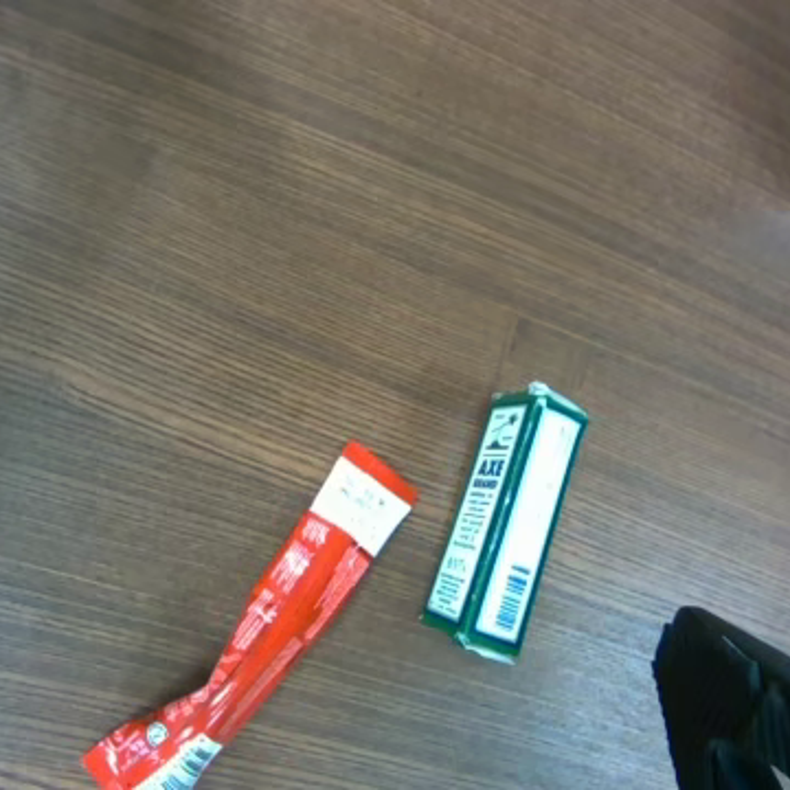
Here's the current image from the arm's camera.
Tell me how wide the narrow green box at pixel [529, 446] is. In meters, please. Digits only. 0.035
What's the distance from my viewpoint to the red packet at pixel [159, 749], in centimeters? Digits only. 23.8
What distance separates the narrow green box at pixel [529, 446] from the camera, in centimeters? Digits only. 26.3
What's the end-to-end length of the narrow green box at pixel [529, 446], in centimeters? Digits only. 9.8
